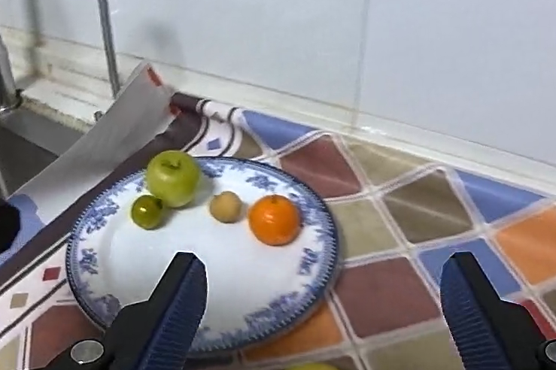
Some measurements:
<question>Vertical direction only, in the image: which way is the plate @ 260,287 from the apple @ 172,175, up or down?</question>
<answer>Down.</answer>
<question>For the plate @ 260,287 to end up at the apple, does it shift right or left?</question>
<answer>Left.</answer>
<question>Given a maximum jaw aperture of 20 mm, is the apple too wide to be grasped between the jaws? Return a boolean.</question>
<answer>True</answer>
